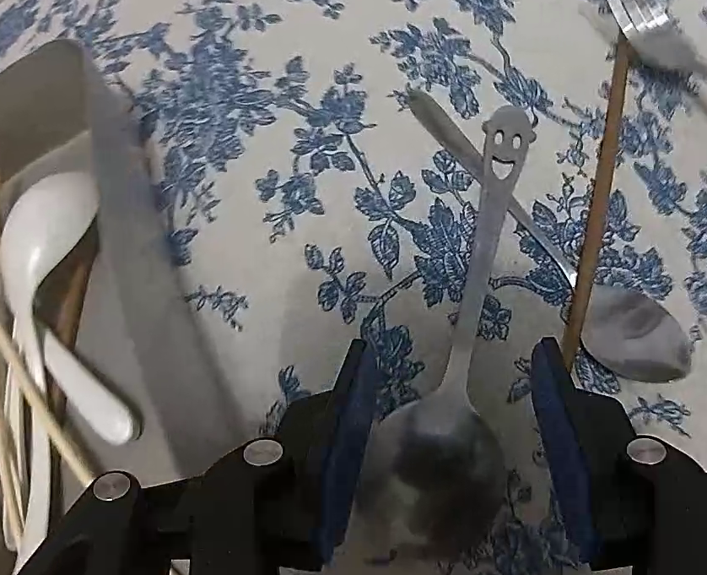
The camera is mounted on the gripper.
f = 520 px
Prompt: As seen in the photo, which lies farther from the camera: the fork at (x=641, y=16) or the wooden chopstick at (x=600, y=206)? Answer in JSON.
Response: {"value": "fork"}

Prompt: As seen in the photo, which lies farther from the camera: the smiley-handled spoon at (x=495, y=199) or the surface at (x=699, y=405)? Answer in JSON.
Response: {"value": "smiley-handled spoon at (x=495, y=199)"}

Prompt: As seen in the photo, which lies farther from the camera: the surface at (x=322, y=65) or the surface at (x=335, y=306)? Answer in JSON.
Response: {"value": "surface at (x=322, y=65)"}

